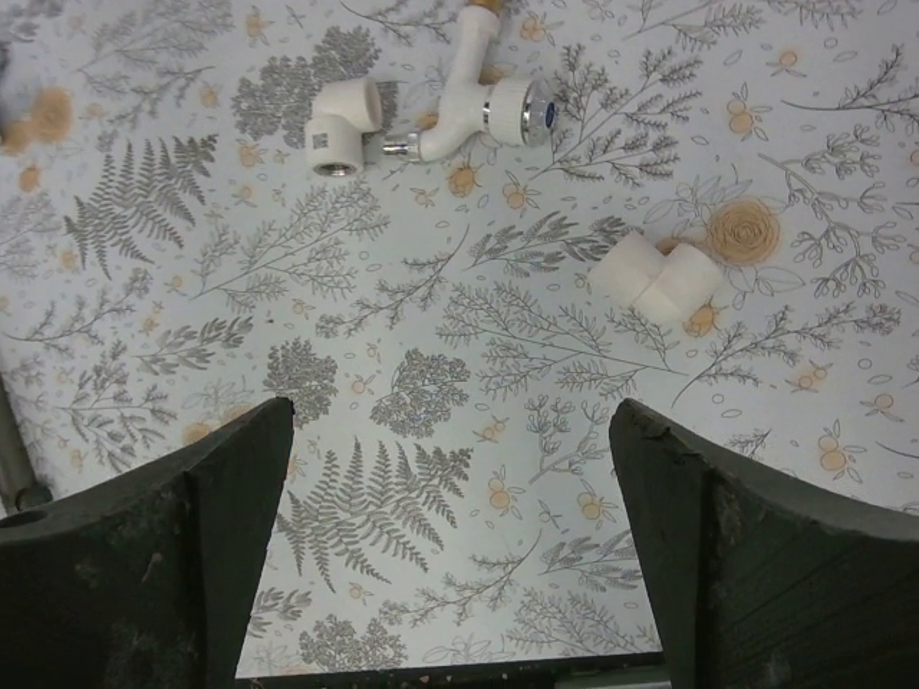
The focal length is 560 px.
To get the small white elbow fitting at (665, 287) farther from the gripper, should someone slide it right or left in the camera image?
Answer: right
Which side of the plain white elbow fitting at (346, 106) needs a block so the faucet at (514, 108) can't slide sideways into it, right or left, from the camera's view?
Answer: right
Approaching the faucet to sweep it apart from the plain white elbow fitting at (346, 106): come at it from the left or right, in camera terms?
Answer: left
